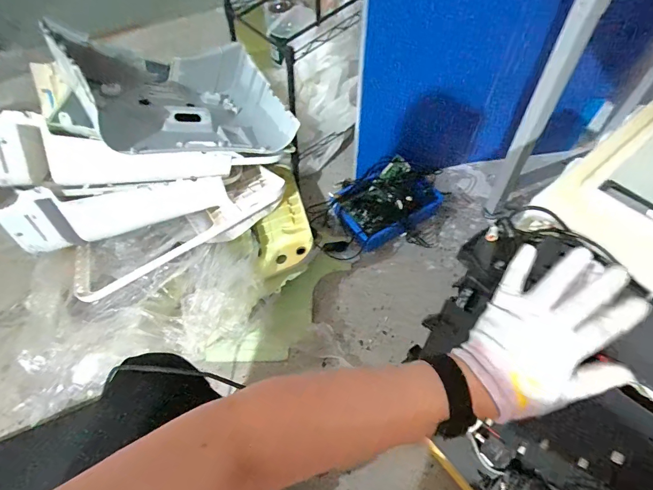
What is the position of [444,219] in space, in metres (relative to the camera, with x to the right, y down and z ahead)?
(0.374, -0.080, 1.183)

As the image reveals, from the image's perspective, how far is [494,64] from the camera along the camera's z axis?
41.59 inches

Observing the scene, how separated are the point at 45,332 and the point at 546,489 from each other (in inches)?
41.60

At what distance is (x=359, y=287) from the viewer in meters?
1.08

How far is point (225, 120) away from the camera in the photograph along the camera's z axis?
3.514 feet

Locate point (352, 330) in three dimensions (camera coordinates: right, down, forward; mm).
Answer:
(71, 233, 1018)

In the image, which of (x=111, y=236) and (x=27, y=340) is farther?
(x=111, y=236)

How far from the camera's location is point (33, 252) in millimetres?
1011

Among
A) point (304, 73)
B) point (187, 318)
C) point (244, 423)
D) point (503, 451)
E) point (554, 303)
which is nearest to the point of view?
point (244, 423)

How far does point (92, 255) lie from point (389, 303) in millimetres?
830

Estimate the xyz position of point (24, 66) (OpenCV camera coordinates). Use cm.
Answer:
(-79.6, -47.1, 98.3)

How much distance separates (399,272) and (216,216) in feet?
1.80

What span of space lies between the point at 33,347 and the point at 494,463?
101.2 centimetres

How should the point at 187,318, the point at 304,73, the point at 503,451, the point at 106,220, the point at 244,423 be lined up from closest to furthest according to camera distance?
the point at 244,423 < the point at 503,451 < the point at 187,318 < the point at 106,220 < the point at 304,73

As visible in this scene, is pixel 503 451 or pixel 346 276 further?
pixel 346 276

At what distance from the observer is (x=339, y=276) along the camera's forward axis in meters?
1.08

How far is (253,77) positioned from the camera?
41.80 inches

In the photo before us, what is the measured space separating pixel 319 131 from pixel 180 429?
999mm

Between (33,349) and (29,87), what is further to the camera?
(29,87)

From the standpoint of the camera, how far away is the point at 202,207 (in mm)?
1018

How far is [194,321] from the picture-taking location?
870 millimetres

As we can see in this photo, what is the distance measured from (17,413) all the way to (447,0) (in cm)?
140.0

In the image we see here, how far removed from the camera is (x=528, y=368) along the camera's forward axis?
325 mm
